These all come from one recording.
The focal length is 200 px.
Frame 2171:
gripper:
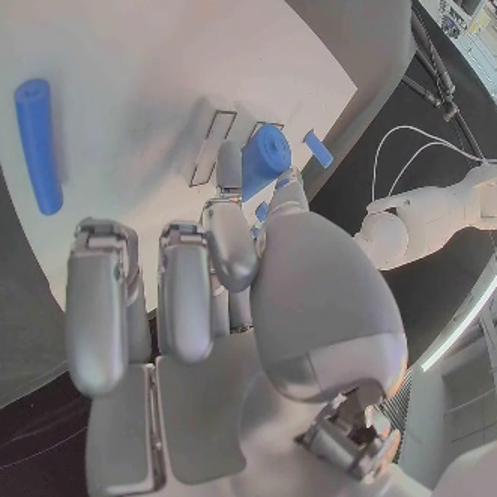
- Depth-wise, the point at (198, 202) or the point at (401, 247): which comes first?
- The point at (198, 202)
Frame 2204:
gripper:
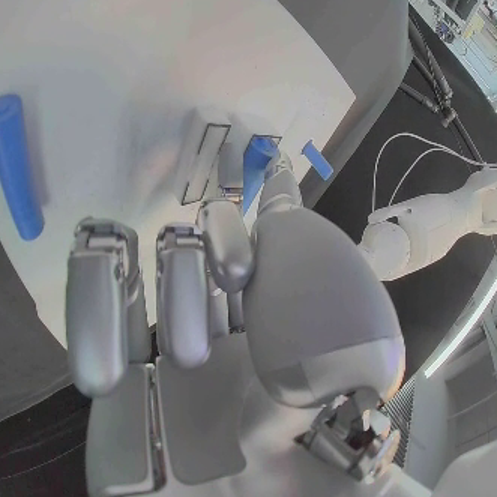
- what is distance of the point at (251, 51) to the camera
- 94 mm
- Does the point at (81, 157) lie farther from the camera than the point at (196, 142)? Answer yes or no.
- No
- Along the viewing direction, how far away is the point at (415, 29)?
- 305 mm
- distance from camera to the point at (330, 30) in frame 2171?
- 124 mm
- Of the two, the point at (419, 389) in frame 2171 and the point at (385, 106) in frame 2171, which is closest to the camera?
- The point at (385, 106) in frame 2171
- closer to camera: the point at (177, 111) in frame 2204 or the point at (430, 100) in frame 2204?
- The point at (177, 111) in frame 2204
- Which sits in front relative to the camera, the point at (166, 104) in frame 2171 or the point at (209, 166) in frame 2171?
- The point at (166, 104) in frame 2171
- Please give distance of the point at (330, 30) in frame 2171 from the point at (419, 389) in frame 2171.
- 2427 mm
